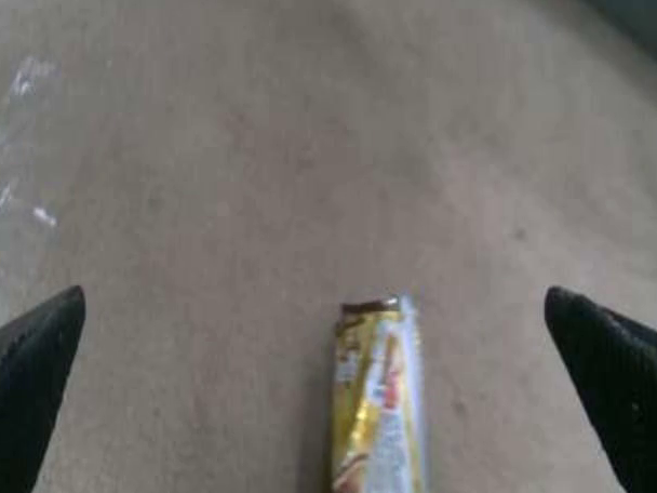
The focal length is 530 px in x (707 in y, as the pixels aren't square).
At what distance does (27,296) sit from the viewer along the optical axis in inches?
8.37

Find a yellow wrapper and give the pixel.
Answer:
(383, 468)

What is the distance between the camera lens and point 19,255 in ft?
0.70

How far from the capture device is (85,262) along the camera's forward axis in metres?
0.23

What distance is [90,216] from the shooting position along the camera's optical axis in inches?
9.35

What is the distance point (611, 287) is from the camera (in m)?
0.38

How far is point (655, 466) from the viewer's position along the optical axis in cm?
9.1

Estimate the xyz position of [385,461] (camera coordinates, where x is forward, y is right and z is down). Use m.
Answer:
(0.229, 0.024, 0.071)

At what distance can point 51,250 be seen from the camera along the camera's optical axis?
0.732ft

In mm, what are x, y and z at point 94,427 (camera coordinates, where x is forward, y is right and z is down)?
(201, -95, 55)

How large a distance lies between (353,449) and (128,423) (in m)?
0.10

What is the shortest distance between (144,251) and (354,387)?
110 millimetres

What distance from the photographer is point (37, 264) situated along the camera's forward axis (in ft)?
0.71
